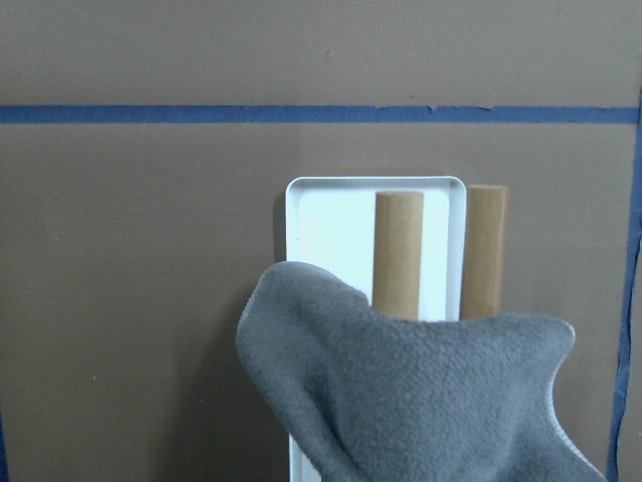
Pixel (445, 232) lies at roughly 28 cm from the camera.
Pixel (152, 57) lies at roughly 26 cm from the camera.
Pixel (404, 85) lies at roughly 27 cm from the camera.
